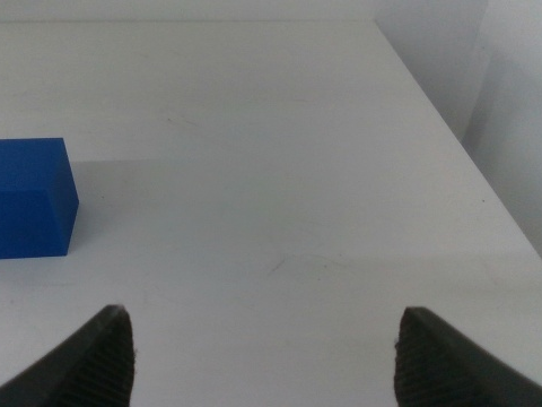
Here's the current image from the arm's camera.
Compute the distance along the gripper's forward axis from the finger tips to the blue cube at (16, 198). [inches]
6.2 inches
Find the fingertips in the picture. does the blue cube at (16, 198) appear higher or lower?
higher
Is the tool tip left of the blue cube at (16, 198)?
no
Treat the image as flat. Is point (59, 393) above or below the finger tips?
below
